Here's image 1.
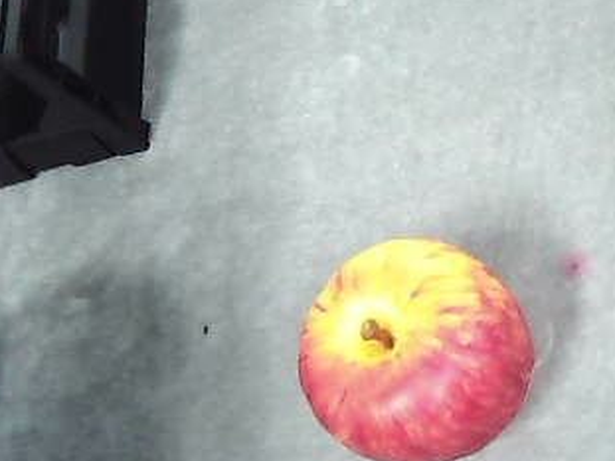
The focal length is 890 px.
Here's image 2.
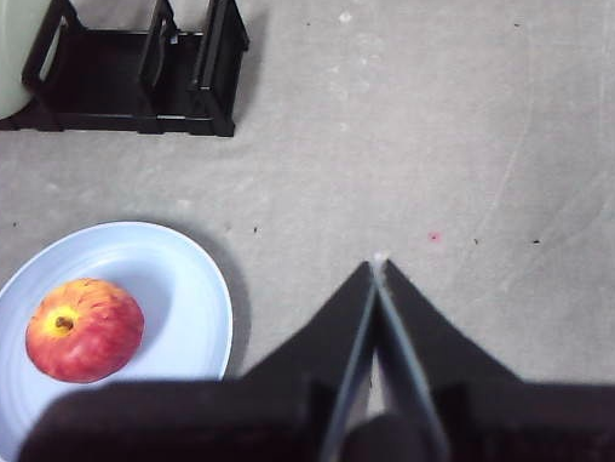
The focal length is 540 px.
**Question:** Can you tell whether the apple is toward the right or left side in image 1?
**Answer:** right

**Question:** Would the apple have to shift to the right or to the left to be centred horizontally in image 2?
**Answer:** right

